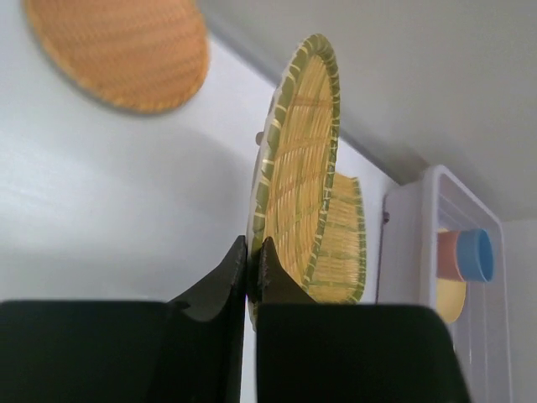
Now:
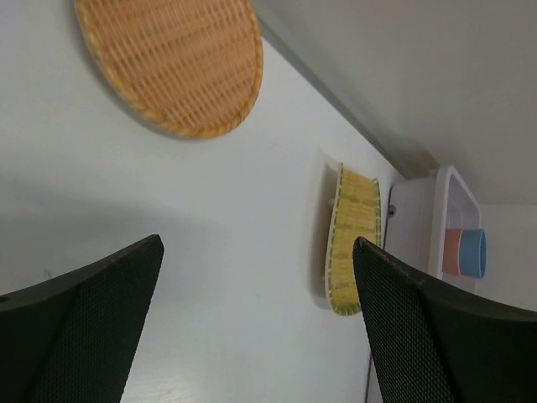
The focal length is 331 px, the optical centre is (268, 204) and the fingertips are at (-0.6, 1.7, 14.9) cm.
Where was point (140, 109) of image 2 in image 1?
[77, 76]
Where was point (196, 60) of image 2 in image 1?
[142, 50]
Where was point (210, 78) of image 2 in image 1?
[156, 65]
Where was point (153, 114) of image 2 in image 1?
[88, 81]
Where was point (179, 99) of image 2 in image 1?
[121, 77]
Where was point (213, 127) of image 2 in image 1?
[152, 101]
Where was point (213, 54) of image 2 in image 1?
[159, 47]
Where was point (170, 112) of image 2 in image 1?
[110, 85]
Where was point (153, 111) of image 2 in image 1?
[89, 78]
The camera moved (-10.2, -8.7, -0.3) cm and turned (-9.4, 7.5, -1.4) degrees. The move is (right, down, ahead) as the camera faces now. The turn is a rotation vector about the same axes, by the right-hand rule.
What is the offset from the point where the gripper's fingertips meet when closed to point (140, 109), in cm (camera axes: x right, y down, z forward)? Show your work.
Match in image 1: (77, 76)
Lens distortion: small
With the camera's turn undone = (77, 76) rotated by (9.4, -7.5, 1.4) degrees = (-3, -14)
Disparity in x = -3 - 140 = -143 px
Pixels from centre = -3 - 268 = -271 px
Depth = (focal length · move right - pixels from centre · move ahead) / disparity = (331 · (-10.2) - (-271) · (-0.3)) / (-143) = (-3376.2 - 81.3) / (-143) = -3457.5 / (-143) = 24.2 cm
Right of the camera = (x - centre x) · depth / focal length = (140 - 268) · 24.2 / 331 = -9.4 cm
Down from the camera = (y - centre y) · depth / focal length = (109 - 204) · 24.2 / 331 = -6.9 cm
Offset = (right, down, depth) - fingertips = (-9.4, -6.9, 24.2) - (-0.6, 1.7, 14.9) = (-8.8, -8.6, 9.3) cm
Between the fingers? no
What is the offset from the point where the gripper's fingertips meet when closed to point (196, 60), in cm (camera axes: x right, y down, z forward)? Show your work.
Match in image 1: (142, 50)
Lens distortion: small
With the camera's turn undone = (142, 50) rotated by (9.4, -7.5, 1.4) degrees = (78, -40)
Disparity in x = 78 - 196 = -118 px
Pixels from centre = 78 - 268 = -190 px
Depth = (focal length · move right - pixels from centre · move ahead) / disparity = (331 · (-10.2) - (-190) · (-0.3)) / (-118) = (-3376.2 - 57) / (-118) = -3433.2 / (-118) = 29.1 cm
Right of the camera = (x - centre x) · depth / focal length = (196 - 268) · 29.1 / 331 = -6.3 cm
Down from the camera = (y - centre y) · depth / focal length = (60 - 204) · 29.1 / 331 = -12.7 cm
Offset = (right, down, depth) - fingertips = (-6.3, -12.7, 29.1) - (-0.6, 1.7, 14.9) = (-5.7, -14.4, 14.2) cm
Between the fingers? no
